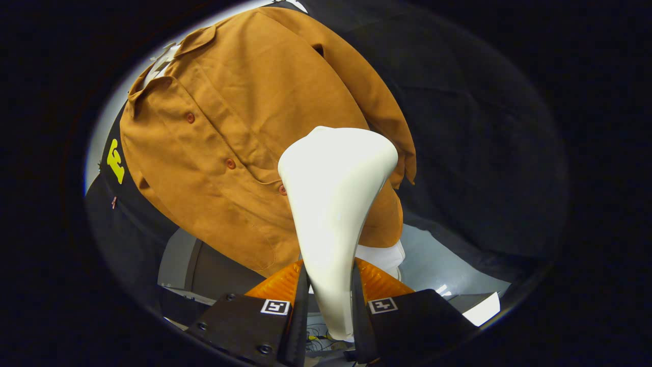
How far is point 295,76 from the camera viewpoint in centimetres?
13.3

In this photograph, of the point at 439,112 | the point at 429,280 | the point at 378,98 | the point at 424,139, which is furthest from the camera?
the point at 429,280

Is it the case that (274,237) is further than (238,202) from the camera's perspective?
Yes

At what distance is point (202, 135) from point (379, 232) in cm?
28.7

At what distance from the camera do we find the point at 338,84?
5.67 inches

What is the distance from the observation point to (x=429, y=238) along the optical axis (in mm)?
952

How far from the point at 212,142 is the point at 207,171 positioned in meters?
0.043

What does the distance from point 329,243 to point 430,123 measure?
67.2 centimetres

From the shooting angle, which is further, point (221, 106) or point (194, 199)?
point (194, 199)

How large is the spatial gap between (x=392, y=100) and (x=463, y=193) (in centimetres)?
70.4

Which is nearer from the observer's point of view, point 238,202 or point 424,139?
point 238,202

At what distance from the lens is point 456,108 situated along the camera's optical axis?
1.264ft

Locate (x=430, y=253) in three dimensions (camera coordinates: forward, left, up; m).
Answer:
(0.889, -0.666, -0.482)

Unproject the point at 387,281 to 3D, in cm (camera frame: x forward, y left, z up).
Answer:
(9.0, -3.8, -6.9)

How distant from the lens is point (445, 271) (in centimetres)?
76.7

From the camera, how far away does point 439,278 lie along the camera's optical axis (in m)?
0.761

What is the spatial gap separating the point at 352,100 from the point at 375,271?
0.626ft

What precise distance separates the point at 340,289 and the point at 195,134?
0.237m

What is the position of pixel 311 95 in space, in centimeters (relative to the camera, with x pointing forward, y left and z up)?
(14.7, 2.0, 11.5)

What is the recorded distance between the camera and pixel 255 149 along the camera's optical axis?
16.4 cm

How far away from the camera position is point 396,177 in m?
0.361

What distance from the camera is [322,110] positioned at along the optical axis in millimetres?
159

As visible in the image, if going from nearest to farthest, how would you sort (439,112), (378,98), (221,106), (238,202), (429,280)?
(221,106) → (378,98) → (238,202) → (439,112) → (429,280)
